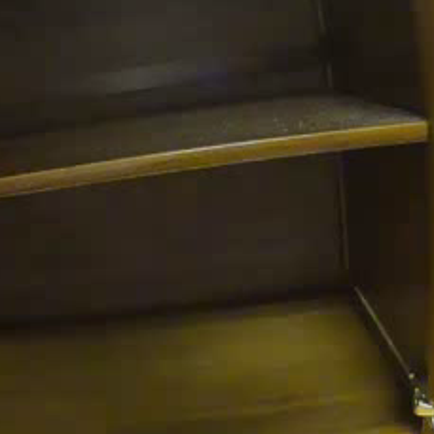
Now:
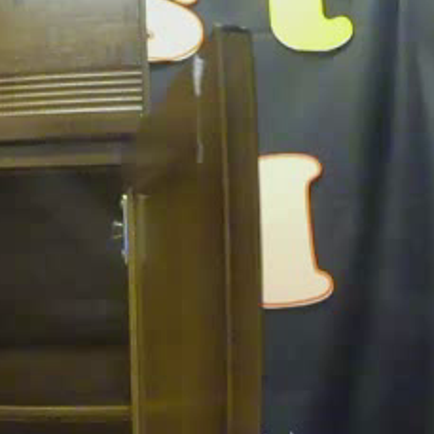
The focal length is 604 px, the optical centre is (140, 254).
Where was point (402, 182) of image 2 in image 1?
out of view
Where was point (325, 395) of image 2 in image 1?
out of view
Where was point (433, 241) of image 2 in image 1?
out of view
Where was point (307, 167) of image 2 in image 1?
out of view
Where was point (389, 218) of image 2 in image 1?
out of view
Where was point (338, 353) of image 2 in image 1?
out of view
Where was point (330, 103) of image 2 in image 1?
out of view
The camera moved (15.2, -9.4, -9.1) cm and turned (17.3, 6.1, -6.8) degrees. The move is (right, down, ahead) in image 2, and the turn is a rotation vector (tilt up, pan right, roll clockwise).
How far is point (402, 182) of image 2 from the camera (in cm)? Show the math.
Same point in image 1: out of view, so can't triangulate
Depth by eye: about 107.8 cm
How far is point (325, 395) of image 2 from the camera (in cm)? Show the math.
Same point in image 1: out of view, so can't triangulate
Depth by eye: about 107.8 cm
